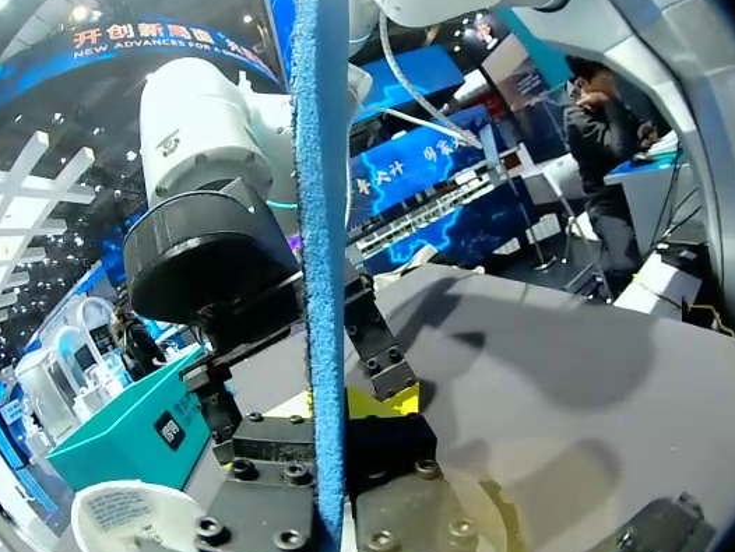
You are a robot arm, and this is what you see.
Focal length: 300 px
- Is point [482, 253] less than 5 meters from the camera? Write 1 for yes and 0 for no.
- 1
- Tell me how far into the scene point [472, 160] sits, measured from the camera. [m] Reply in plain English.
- The camera is 2.27 meters from point [472, 160].
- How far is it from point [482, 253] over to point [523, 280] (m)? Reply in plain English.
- Approximately 0.43 meters.
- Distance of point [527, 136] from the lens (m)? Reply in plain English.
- I'd estimate 4.25 meters.
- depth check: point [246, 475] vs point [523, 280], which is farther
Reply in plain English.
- Point [523, 280], by depth.
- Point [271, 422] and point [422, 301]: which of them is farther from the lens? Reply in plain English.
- I think point [422, 301].
